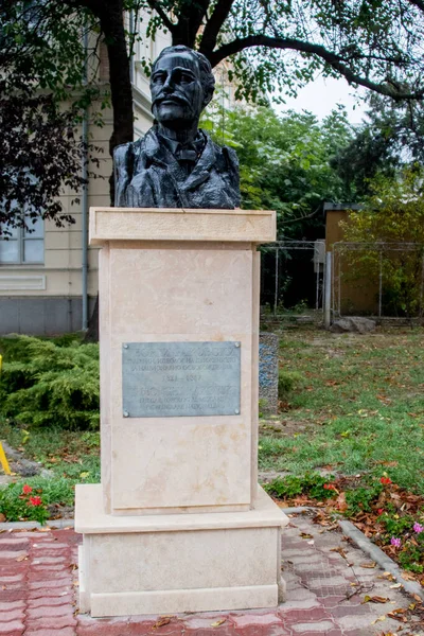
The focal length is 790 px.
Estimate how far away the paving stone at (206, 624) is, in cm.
384.6
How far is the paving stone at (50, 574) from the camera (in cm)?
439.1
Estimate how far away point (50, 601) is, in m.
4.043
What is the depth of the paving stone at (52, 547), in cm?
485.2
